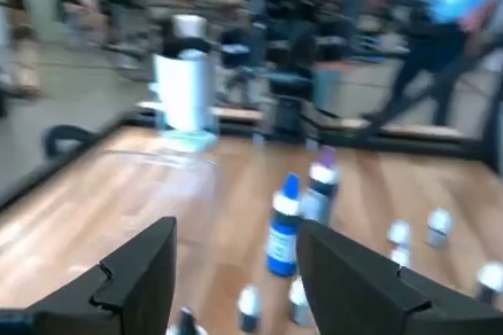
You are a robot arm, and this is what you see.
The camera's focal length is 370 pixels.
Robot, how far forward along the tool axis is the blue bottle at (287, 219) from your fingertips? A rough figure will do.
About 0.25 m.

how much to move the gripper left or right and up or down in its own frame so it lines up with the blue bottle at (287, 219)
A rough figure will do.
Move 0.07 m to the right and 0.12 m down.

